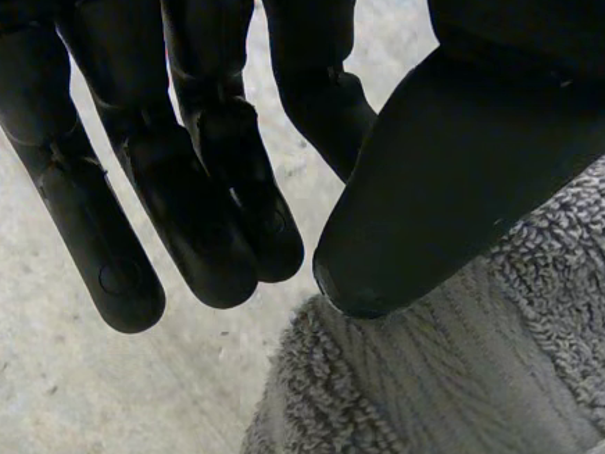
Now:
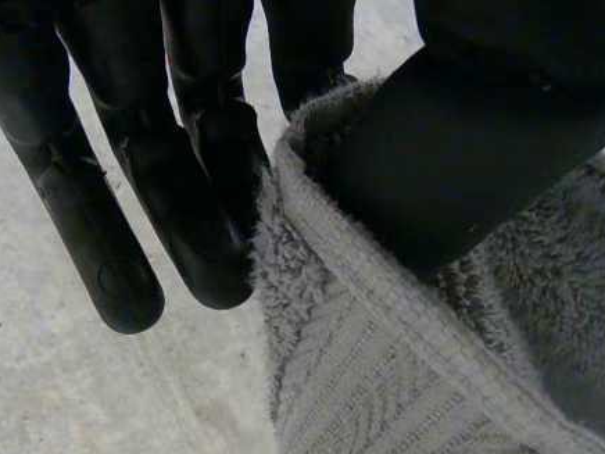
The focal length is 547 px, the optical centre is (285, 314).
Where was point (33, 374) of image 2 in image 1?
out of view
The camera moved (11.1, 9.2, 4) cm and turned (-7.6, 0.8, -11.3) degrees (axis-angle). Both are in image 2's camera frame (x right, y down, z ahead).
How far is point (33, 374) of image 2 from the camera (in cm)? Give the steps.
In image 1: out of view, so can't triangulate
Depth ≈ 61.6 cm
